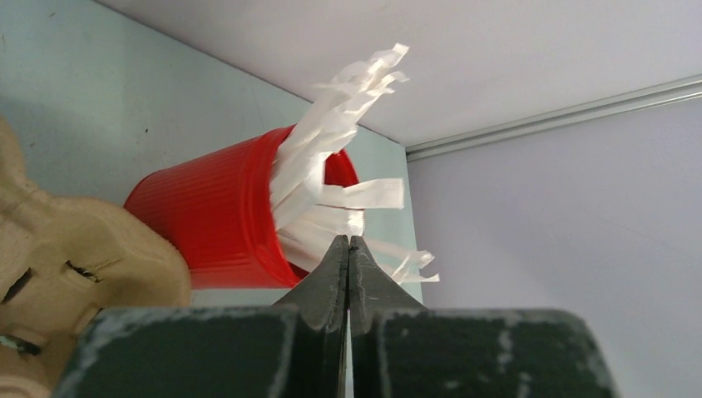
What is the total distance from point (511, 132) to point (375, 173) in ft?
0.978

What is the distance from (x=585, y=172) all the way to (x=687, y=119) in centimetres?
16.4

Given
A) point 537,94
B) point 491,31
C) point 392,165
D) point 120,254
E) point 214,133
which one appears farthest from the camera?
point 392,165

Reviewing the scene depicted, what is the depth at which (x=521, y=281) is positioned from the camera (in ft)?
2.288

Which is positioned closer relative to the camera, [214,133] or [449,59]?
[214,133]

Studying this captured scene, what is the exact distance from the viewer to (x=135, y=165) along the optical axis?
0.284 m

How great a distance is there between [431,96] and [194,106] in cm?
34.9

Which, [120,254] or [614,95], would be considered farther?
[614,95]

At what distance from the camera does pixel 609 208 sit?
0.629 metres

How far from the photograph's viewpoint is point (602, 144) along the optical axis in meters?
0.642

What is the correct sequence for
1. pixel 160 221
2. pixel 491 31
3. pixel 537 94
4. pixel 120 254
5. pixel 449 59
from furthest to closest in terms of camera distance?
pixel 537 94, pixel 449 59, pixel 491 31, pixel 160 221, pixel 120 254

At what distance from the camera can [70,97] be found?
0.830 ft

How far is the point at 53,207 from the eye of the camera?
0.593ft

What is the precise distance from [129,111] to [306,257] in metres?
0.195

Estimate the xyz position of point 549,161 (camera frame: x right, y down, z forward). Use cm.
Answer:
(38.3, -7.3, 68.5)

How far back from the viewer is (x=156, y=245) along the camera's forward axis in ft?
0.718

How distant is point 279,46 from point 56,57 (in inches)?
7.44

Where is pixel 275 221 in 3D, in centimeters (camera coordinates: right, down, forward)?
(-4.0, 1.2, 19.1)

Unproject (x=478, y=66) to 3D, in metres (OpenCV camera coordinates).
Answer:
(0.166, -0.172, 0.462)

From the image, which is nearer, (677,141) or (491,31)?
(491,31)

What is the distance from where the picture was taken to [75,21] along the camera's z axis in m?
0.264

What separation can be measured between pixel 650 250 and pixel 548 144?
0.247 m

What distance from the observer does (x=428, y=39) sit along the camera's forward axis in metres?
0.387
